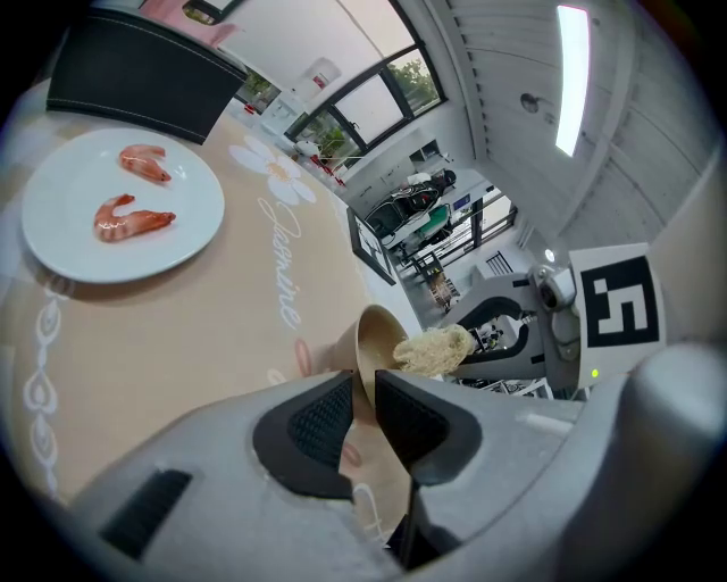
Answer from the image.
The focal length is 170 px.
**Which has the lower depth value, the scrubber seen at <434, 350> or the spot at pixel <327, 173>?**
the scrubber seen at <434, 350>

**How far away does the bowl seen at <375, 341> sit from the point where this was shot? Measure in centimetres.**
about 17.6 centimetres

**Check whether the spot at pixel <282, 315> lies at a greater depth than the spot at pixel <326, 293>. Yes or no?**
no

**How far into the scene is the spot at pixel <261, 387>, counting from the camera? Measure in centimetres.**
about 9.1 centimetres

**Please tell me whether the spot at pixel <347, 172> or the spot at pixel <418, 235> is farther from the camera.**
the spot at pixel <418, 235>

